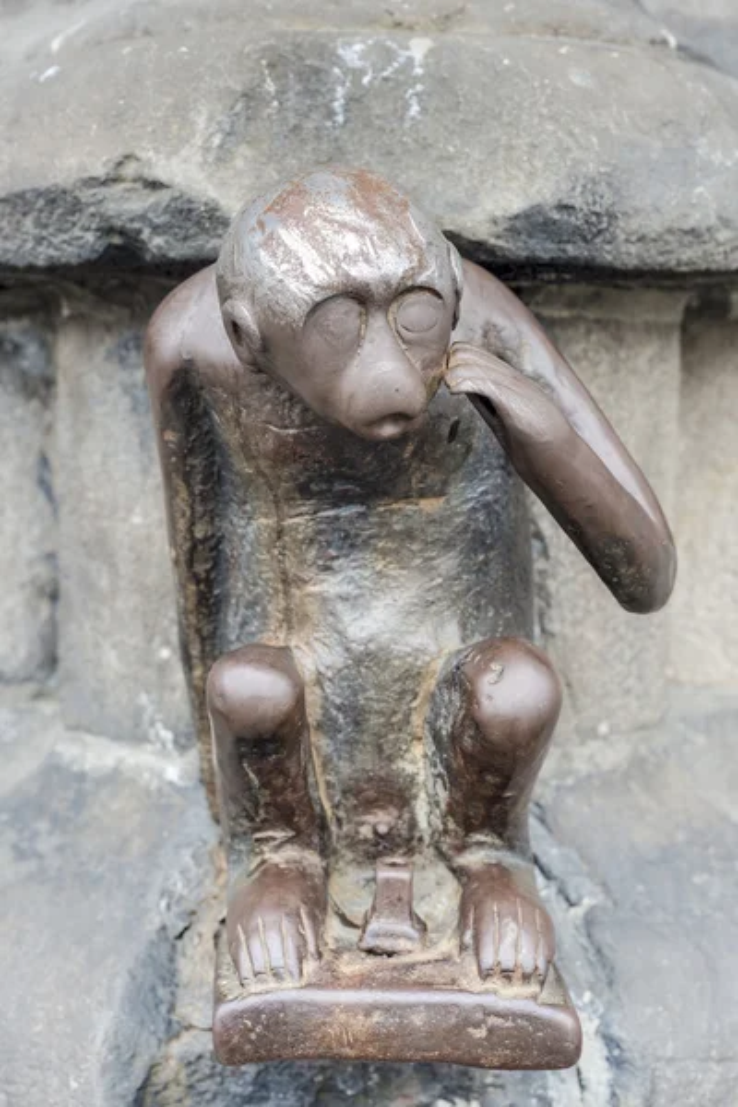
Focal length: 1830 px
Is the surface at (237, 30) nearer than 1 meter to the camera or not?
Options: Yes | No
No
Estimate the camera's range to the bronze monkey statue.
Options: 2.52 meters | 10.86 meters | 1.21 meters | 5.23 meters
1.21 meters
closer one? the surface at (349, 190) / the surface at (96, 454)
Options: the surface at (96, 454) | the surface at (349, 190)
the surface at (349, 190)
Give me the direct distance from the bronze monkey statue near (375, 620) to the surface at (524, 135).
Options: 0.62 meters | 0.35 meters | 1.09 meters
0.35 meters
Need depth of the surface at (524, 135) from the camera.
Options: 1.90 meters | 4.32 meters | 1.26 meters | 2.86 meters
1.26 meters
